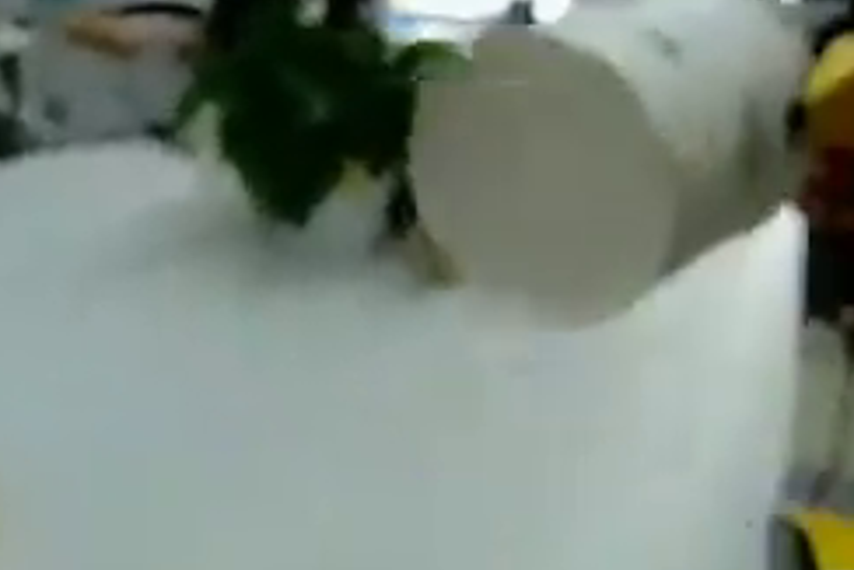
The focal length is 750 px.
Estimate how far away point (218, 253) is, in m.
0.905
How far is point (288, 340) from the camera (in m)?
0.705
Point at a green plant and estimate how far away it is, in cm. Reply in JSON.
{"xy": [313, 103], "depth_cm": 77.3}
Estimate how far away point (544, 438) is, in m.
0.572
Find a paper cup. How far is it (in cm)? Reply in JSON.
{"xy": [603, 141], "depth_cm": 11.0}
